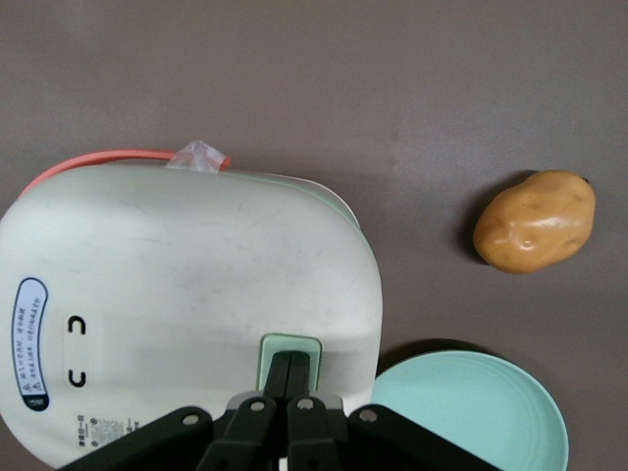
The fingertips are 19 cm off the table.
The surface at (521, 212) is 5 cm above the table.
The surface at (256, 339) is 19 cm above the table.
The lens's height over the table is 33 cm.
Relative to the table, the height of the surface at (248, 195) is 18 cm.
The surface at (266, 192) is 17 cm above the table.
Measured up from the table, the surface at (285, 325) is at 19 cm.
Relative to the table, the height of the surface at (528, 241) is 5 cm.
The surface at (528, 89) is 0 cm above the table.
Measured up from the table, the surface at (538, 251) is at 5 cm.
